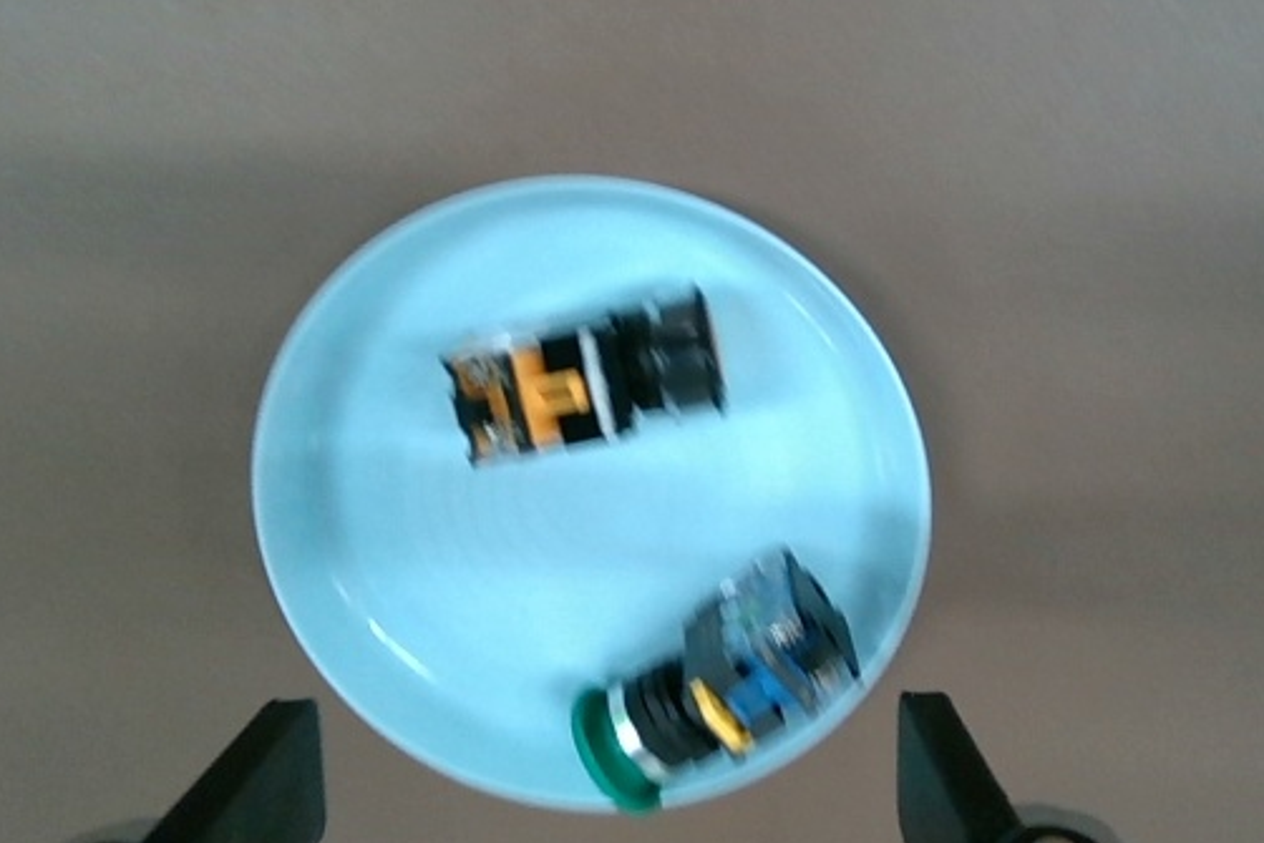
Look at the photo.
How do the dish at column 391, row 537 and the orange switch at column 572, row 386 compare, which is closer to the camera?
the orange switch
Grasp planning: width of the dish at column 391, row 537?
0.188 meters
